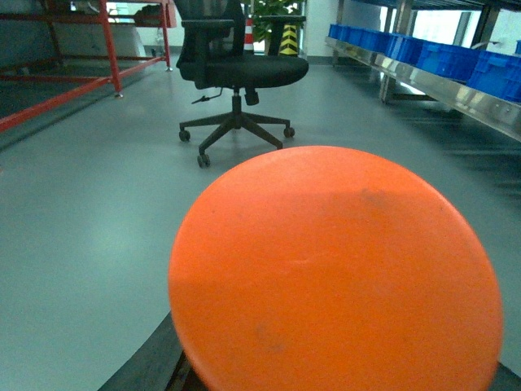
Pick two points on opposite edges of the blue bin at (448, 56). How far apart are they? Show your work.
Real span ≈ 14.2 cm
Edge pixels: (444, 75), (451, 45)
Span in the image = sqrt((451 - 444)^2 + (75 - 45)^2) = 31 px
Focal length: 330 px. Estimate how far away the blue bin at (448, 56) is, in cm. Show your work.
Depth = focal length * real span / span in the image = 330 * 14.2 / 31 = 151.2 cm
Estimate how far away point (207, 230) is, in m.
0.08
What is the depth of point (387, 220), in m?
0.07
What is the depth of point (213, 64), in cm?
136.1
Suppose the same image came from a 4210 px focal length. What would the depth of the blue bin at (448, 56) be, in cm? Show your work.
Depth = focal length * real span / span in the image = 4210 * 14.2 / 31 = 1928.5 cm
